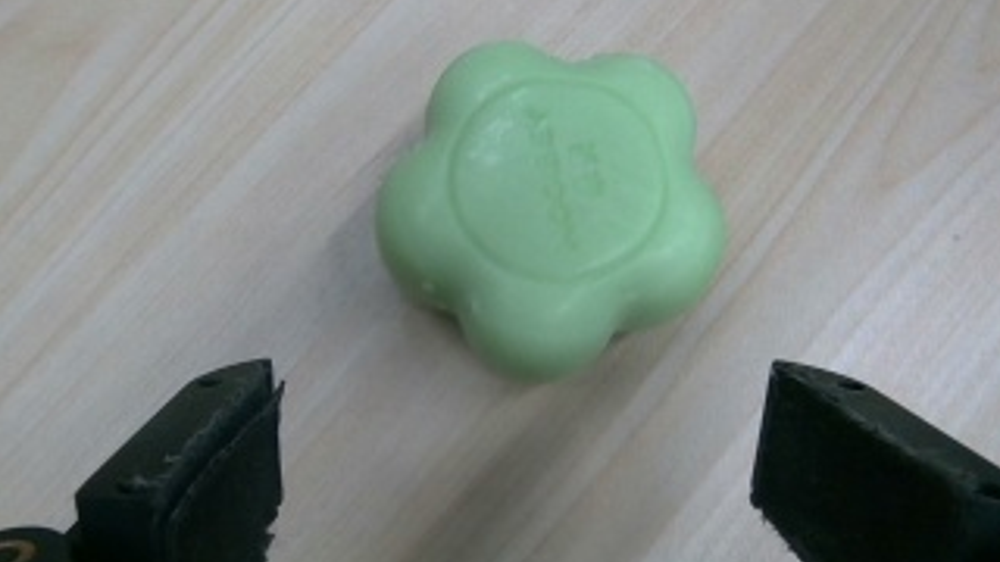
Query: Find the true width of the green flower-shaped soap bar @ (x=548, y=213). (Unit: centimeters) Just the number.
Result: 6.3
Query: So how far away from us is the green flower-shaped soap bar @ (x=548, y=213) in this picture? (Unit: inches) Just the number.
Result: 4.7
